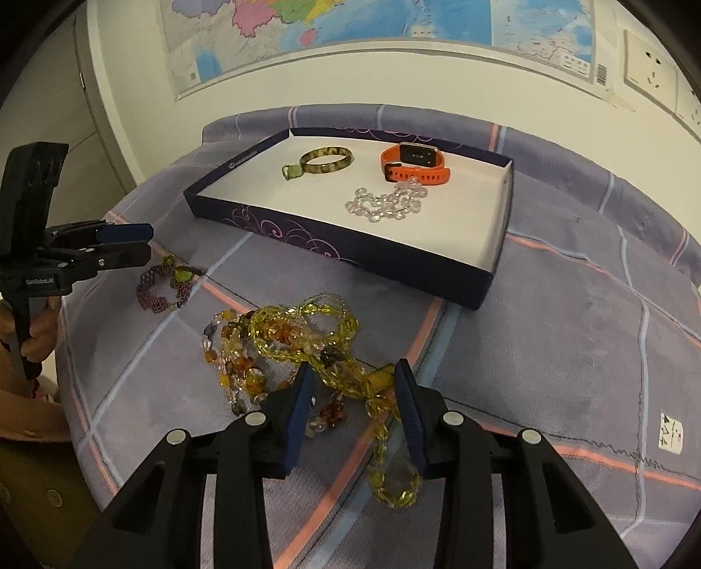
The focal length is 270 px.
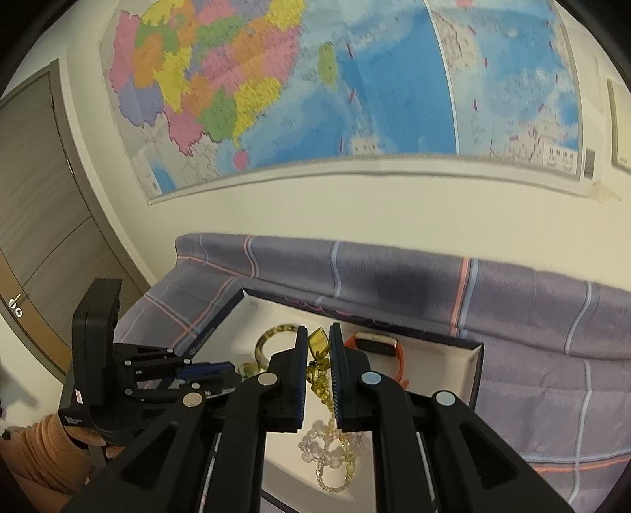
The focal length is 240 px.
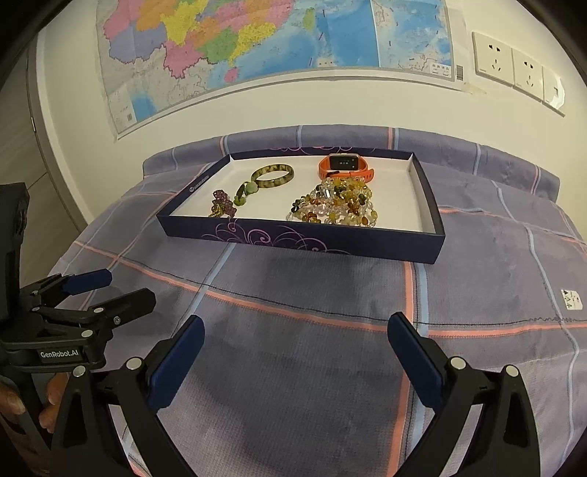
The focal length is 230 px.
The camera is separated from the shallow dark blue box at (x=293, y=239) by 19.0 cm.
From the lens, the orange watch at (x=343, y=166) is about 29.4 cm away.
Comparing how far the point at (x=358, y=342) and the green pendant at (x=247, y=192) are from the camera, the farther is the green pendant at (x=247, y=192).
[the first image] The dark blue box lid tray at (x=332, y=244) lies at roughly 17.0 cm from the camera.
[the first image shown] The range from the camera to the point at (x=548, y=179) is 24.5 cm.
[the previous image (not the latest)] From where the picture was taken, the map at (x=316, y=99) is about 20.1 cm away.
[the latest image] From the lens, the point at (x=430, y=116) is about 28.3 cm away.
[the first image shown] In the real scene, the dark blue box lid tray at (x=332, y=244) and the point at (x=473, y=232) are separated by 10.9 cm, point to point.
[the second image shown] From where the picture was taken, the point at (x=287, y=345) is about 26.3 cm away.
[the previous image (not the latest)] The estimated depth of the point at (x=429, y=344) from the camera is 19.9 cm.
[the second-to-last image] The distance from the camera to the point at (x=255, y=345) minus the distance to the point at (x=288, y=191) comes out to -4.2 cm.
